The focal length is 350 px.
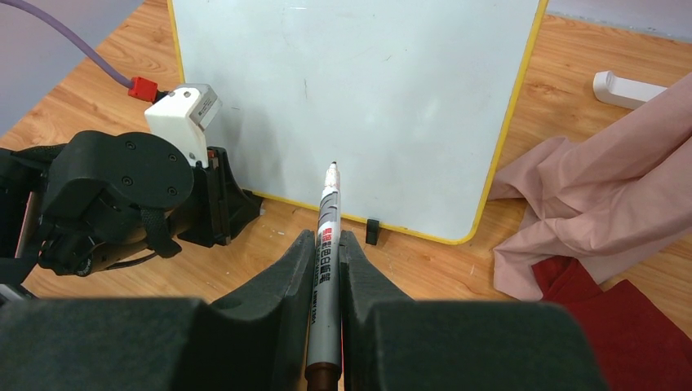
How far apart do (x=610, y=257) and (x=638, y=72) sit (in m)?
0.30

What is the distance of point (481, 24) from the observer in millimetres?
277

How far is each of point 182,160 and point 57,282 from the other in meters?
0.35

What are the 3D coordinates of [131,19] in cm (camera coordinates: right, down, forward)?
(-40.5, -33.3, 66.5)

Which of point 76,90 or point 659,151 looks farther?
point 76,90

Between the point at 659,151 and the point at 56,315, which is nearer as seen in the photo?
the point at 56,315

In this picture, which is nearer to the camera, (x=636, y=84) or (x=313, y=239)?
(x=313, y=239)

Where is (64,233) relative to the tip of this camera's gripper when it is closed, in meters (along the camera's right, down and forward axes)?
(-0.176, 0.007, 0.078)

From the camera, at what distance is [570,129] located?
44.7 cm

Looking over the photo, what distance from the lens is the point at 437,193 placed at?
356mm

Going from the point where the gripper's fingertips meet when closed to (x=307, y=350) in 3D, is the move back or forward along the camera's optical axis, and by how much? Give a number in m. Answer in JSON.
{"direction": "back", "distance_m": 0.052}

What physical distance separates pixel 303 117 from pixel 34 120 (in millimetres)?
520

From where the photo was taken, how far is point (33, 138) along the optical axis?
55.9 centimetres

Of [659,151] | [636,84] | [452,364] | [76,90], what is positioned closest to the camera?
[452,364]

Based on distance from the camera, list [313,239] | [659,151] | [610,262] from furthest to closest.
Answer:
[610,262], [659,151], [313,239]

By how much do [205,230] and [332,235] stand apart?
23.7 centimetres

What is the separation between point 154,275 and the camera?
42.9 cm

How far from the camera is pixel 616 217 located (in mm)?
262

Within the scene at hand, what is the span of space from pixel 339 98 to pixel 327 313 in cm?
27.4

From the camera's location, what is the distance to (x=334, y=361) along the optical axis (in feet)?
0.29

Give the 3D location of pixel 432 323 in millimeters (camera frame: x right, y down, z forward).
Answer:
(8, 12, 33)

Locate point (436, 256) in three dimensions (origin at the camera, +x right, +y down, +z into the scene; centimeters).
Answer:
(10.6, 7.1, 39.8)

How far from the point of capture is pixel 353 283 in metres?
0.09

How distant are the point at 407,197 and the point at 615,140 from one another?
0.591 feet

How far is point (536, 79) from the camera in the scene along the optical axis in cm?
48.7

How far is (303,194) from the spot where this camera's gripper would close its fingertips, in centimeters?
26.3

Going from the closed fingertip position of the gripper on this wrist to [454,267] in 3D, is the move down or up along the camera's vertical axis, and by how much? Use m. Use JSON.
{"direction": "down", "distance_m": 0.063}
